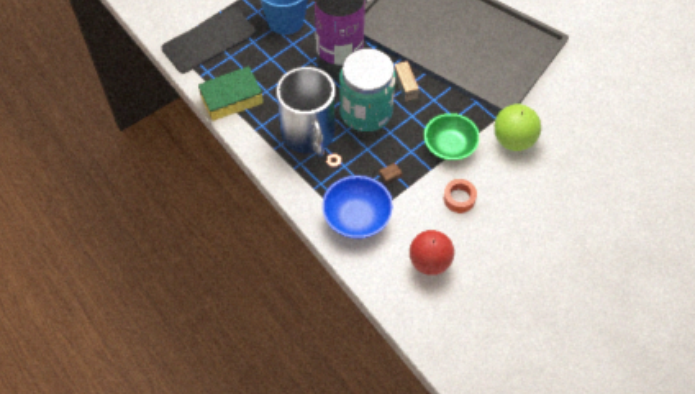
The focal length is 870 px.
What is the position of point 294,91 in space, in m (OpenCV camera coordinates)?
(-0.082, -0.162, 1.335)

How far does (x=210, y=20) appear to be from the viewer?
1.472 m

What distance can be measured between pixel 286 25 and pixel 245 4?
108 millimetres

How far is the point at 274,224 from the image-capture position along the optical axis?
1.970m

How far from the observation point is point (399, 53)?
1430mm

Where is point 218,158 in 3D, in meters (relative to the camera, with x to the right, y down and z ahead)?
(-0.305, -0.092, 2.059)

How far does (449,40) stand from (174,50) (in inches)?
17.99

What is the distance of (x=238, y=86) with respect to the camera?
4.504ft

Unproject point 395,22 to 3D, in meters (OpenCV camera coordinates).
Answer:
(0.081, -0.295, 1.479)

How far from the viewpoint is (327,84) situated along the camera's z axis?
1307mm

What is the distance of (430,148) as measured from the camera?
1325 millimetres

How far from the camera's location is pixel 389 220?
1253 mm

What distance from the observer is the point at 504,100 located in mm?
1396

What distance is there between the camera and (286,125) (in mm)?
1305
